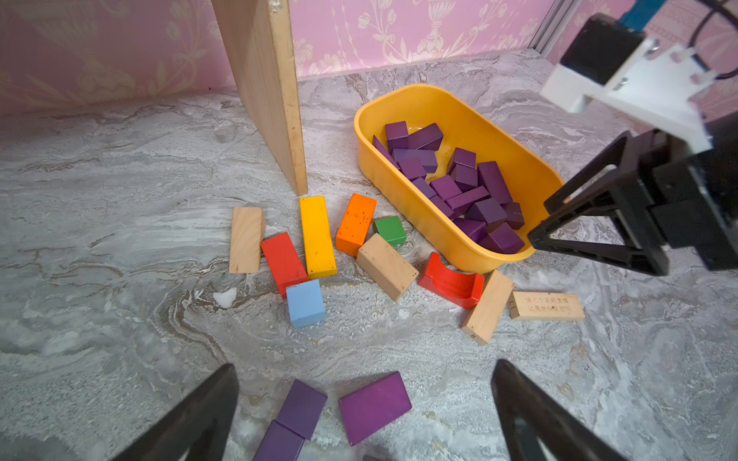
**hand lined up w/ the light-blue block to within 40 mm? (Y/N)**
N.

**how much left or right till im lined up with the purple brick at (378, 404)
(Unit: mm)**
right by 10

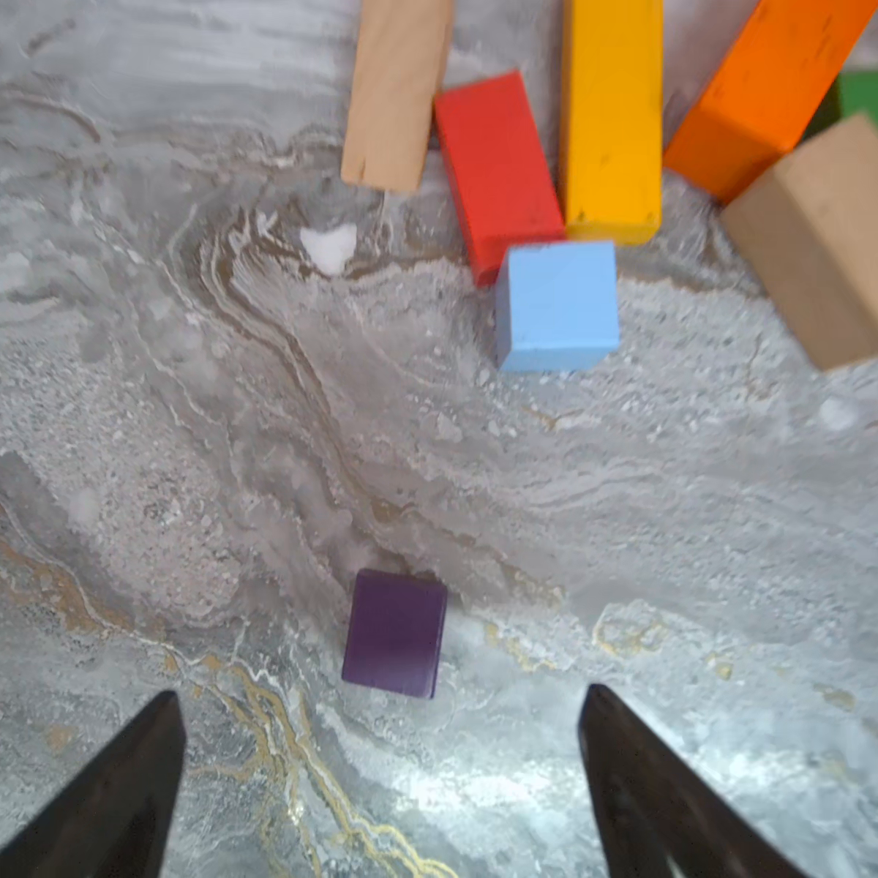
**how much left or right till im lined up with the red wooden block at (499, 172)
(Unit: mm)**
right by 38

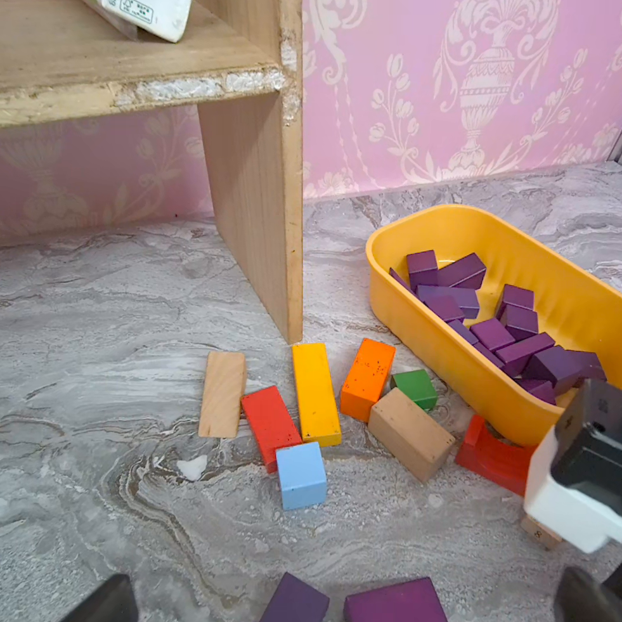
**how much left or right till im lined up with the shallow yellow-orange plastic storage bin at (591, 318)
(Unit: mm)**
right by 226

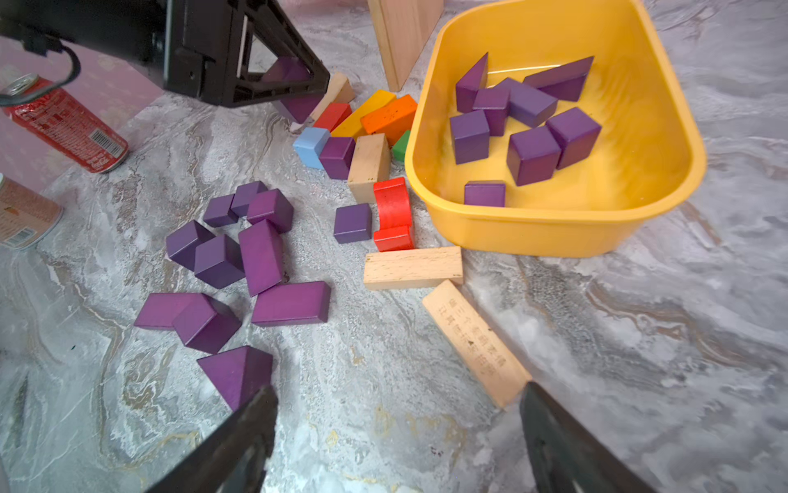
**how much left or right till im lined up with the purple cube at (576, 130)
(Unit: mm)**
right by 138

